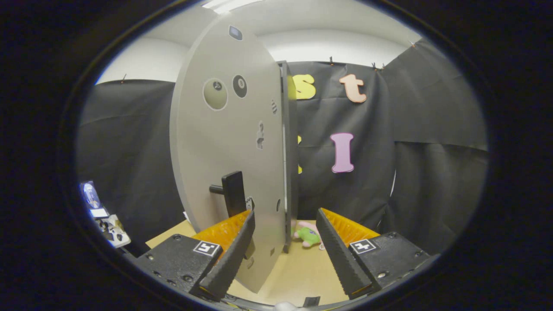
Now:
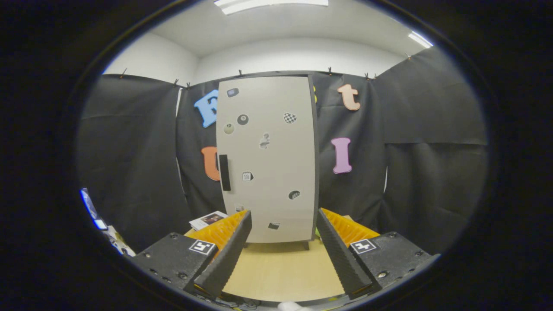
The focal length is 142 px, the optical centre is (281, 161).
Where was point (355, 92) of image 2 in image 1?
[360, 83]
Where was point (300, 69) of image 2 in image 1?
[302, 60]
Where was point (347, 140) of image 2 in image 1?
[349, 136]
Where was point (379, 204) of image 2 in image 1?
[384, 208]
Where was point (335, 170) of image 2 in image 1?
[334, 169]
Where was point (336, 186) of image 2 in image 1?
[335, 187]
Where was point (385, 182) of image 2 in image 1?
[392, 184]
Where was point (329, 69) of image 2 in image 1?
[330, 59]
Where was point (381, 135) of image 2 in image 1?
[390, 131]
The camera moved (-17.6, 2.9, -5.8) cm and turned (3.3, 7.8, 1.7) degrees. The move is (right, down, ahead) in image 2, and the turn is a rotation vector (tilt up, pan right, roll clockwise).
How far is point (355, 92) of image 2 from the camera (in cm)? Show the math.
Same point in image 1: (360, 83)
Lens distortion: too large to triangulate
Estimated depth ≈ 100.3 cm
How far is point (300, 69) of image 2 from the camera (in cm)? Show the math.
Same point in image 1: (302, 60)
Lens distortion: too large to triangulate
Estimated depth ≈ 105.3 cm
